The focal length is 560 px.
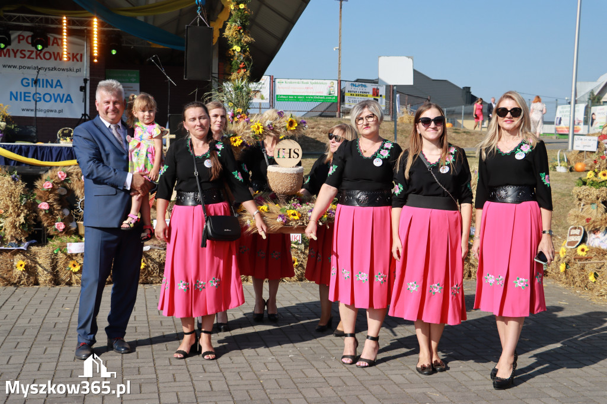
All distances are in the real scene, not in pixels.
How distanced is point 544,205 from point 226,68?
10.3m

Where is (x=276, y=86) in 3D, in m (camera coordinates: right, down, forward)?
(-1.00, -4.28, 20.86)

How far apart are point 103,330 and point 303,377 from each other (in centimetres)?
205

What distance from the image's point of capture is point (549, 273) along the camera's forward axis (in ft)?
25.7

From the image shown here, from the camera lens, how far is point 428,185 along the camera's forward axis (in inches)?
157

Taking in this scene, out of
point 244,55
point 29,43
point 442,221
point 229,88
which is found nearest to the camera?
point 442,221

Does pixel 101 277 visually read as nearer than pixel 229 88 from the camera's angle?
Yes

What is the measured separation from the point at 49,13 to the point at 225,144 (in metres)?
12.3

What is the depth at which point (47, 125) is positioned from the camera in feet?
53.9

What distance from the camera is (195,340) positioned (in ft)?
14.8

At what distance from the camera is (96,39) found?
14.5 m

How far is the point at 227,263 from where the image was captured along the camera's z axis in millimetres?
4367

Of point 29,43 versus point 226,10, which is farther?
point 29,43

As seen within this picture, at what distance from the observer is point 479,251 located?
405 cm

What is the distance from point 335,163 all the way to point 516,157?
132 cm

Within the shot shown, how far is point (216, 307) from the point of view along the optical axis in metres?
4.25

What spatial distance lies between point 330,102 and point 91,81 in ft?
29.7

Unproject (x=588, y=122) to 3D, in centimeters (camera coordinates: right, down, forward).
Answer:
(1224, -340, 2425)

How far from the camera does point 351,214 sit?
168 inches

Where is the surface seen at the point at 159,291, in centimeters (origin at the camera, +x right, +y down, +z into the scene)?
(-170, 106, 668)

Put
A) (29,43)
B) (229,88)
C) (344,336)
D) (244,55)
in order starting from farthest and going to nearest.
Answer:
(29,43), (244,55), (229,88), (344,336)

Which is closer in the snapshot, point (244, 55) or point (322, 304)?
point (322, 304)

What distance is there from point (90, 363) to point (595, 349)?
405 cm
